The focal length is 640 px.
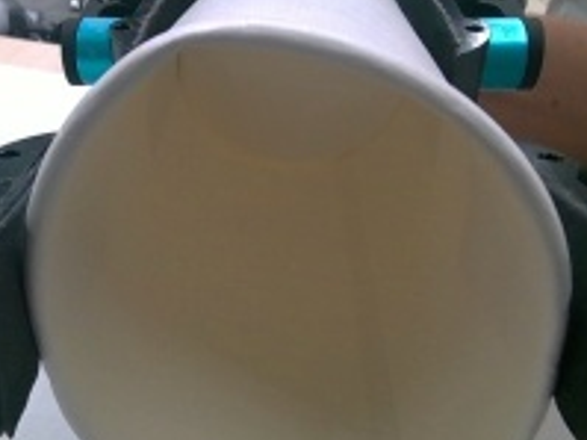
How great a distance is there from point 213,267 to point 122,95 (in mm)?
56

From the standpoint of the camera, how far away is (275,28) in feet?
0.220

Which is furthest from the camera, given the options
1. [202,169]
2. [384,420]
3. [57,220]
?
[202,169]

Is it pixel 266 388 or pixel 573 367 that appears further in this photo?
pixel 266 388

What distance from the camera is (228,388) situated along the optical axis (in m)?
0.105

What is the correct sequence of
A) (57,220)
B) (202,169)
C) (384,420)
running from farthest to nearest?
1. (202,169)
2. (384,420)
3. (57,220)

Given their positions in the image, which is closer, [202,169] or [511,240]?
[511,240]

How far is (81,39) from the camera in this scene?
0.141 metres

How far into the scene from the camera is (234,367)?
109 mm

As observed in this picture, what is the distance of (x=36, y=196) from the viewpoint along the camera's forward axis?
7.6 centimetres

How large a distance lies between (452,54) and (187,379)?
78 mm

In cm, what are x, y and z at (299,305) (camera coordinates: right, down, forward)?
(0.1, 1.6, 12.3)

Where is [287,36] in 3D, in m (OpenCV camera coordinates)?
(-0.001, -0.019, 0.067)

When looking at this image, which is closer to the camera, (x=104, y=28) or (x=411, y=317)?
(x=411, y=317)

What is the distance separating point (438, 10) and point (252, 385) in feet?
0.278

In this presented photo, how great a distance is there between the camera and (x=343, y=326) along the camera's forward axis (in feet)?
0.384

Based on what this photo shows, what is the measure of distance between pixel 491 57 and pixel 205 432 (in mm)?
91

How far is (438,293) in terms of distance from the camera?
0.102m

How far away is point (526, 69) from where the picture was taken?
0.134 metres

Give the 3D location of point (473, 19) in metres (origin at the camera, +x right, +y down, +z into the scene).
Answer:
(0.037, -0.042, 0.137)

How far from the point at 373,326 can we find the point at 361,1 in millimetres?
54

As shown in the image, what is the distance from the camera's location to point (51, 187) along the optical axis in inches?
2.98
